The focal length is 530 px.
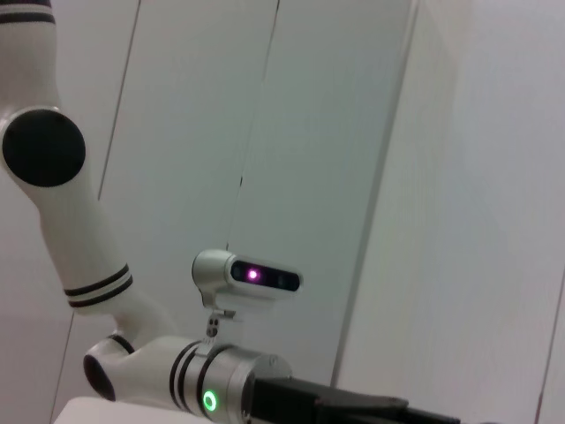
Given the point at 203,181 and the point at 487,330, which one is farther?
the point at 203,181

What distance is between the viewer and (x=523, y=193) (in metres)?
0.73

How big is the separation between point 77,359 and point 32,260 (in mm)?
267

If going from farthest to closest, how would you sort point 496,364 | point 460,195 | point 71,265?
point 460,195, point 496,364, point 71,265

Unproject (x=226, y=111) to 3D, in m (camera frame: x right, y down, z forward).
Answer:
(-0.150, -0.250, 1.298)

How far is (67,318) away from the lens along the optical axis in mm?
1324

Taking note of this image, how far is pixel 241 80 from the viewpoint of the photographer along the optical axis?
51.30 inches

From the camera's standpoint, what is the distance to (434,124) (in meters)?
1.05

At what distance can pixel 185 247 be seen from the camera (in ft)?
4.21

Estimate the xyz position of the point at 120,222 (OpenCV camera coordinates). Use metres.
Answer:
(-0.395, 0.018, 1.265)

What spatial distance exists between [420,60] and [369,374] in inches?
27.43

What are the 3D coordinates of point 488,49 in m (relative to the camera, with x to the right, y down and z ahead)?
(0.333, -0.273, 0.895)

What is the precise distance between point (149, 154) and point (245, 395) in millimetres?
992

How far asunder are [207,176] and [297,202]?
229 millimetres

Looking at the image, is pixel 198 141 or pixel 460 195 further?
pixel 198 141

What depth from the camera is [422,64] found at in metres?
1.18

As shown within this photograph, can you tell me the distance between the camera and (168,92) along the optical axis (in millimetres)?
1279

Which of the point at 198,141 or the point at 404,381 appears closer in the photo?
the point at 404,381

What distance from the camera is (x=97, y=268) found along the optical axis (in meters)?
0.44

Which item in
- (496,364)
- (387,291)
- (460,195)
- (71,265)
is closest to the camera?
(71,265)

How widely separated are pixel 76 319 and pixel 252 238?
0.47 m

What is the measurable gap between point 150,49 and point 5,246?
590 millimetres

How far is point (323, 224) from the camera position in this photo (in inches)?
52.35
